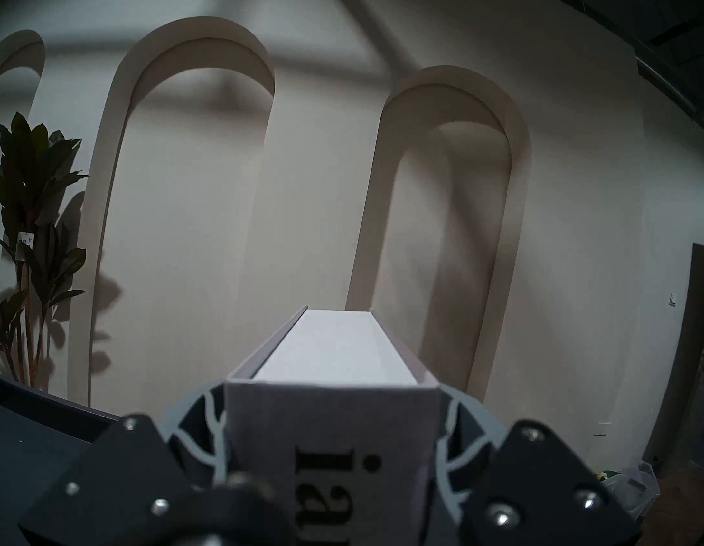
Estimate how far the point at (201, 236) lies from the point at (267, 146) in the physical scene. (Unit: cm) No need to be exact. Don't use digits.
Fifty-six centimetres
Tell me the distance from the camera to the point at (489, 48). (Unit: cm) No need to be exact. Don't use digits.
One hundred forty-eight centimetres
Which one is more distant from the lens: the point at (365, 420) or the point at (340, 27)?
The point at (340, 27)
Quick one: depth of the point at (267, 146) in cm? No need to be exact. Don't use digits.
One hundred thirty-five centimetres
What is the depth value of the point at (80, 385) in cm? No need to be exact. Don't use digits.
One hundred thirty-seven centimetres
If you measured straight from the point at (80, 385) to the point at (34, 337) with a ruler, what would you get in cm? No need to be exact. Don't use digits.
Thirty-five centimetres
